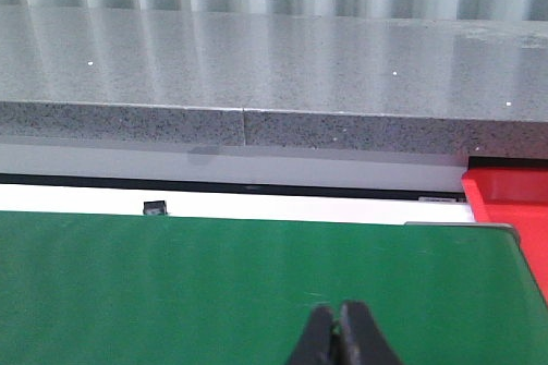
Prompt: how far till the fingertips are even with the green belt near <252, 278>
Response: about 18.5 cm

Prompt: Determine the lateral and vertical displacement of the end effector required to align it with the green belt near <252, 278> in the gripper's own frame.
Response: left by 5.4 cm; down by 8.5 cm

